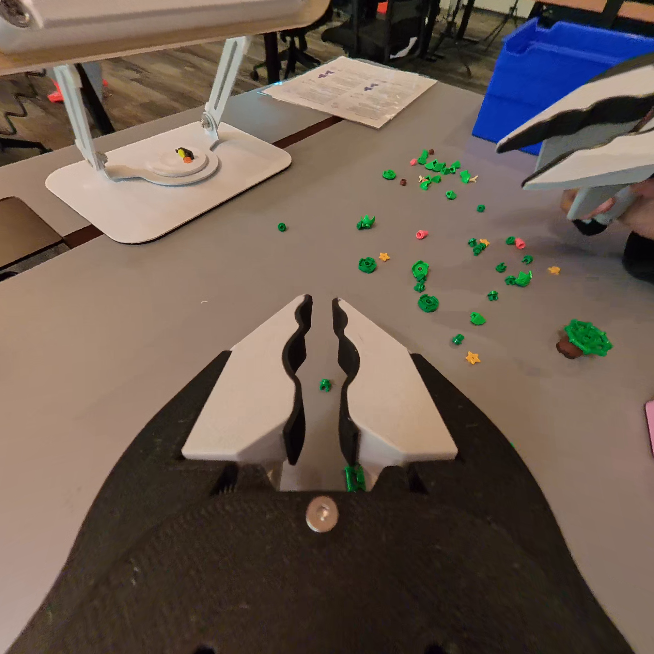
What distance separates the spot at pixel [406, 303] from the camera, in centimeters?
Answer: 22.9
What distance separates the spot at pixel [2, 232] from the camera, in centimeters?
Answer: 24.3
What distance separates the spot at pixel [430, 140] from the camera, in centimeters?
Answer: 40.1
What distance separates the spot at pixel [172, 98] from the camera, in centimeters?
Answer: 211.3
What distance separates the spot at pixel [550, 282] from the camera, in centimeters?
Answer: 25.3
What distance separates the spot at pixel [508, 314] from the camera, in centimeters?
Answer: 22.8
